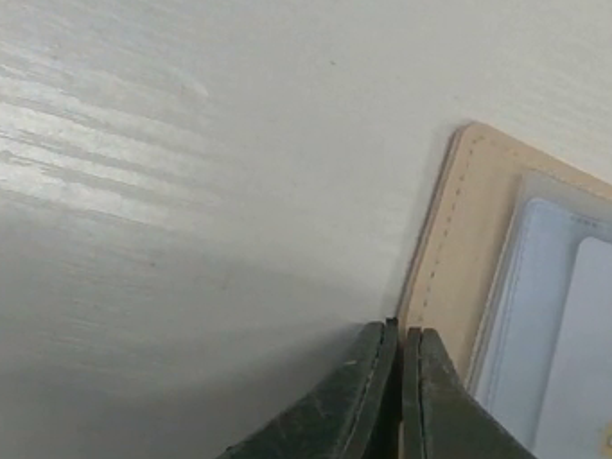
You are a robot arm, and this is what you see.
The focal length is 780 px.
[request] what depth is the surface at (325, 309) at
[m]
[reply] 0.148 m from the camera.
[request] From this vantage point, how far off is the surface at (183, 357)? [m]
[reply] Roughly 0.138 m from the viewpoint.
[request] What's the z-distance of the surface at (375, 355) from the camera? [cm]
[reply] I'd say 12.4 cm.
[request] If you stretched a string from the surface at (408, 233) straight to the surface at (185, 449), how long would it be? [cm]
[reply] approx 5.8 cm
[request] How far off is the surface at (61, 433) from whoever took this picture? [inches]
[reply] It's 5.2 in away.
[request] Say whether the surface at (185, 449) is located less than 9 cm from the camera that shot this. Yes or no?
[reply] no
